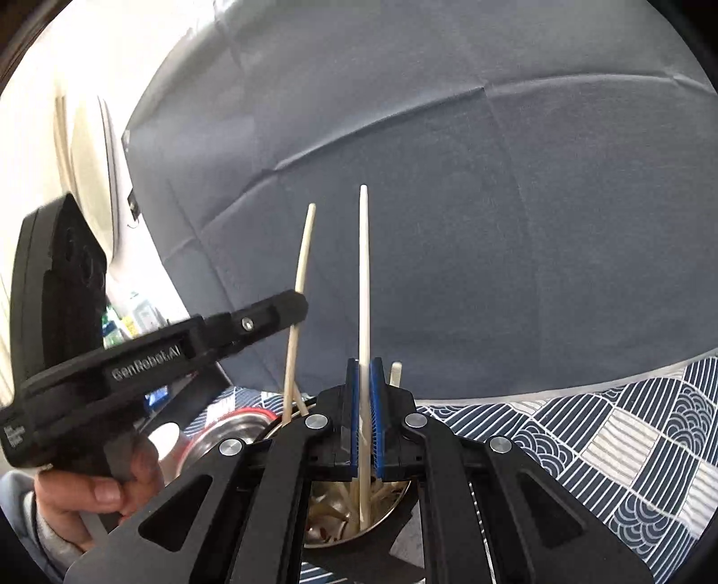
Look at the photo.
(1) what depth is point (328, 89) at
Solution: 18.9 centimetres
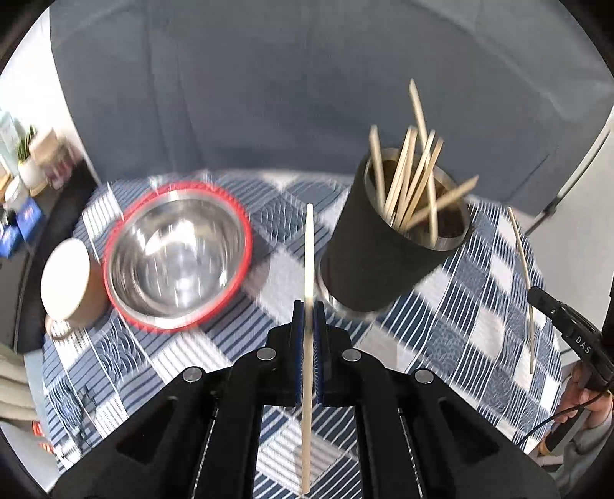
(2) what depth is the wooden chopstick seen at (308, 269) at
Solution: 13.7 centimetres
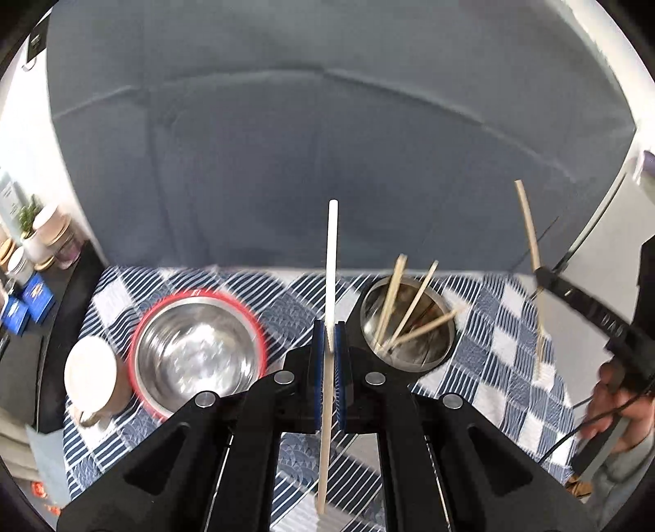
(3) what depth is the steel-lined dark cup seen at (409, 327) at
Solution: 26.7 centimetres
